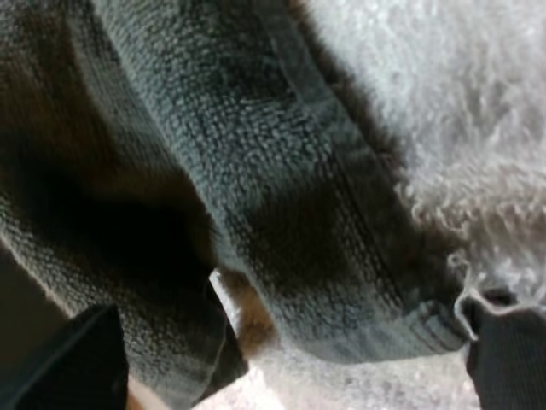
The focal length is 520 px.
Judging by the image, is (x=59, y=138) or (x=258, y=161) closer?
(x=258, y=161)

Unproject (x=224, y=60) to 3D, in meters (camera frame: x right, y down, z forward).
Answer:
(-0.012, -0.035, 0.119)

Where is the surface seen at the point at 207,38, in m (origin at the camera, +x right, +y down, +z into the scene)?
(-0.016, -0.039, 0.117)

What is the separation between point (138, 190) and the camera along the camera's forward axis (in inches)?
6.05

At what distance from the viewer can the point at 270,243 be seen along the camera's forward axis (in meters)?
0.123

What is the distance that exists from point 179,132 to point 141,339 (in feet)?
0.193

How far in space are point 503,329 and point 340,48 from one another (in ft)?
0.207

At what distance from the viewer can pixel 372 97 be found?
0.341 feet

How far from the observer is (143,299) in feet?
0.466

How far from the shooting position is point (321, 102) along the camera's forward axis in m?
0.109

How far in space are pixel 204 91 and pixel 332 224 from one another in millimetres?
43

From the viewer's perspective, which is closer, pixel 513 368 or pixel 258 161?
pixel 513 368

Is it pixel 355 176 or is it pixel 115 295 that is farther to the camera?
pixel 115 295

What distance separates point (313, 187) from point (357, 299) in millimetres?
32

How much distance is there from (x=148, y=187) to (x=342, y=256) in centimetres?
6.6

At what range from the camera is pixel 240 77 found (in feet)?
0.393

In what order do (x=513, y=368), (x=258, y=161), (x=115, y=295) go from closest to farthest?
(x=513, y=368) → (x=258, y=161) → (x=115, y=295)

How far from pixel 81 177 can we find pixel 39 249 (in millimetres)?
25

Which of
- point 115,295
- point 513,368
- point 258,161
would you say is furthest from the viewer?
point 115,295

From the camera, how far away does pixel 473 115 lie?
0.091 m

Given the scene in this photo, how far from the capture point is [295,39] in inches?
4.72

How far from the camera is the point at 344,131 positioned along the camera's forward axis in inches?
4.23

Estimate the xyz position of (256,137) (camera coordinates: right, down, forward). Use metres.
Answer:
(-0.005, -0.017, 0.117)
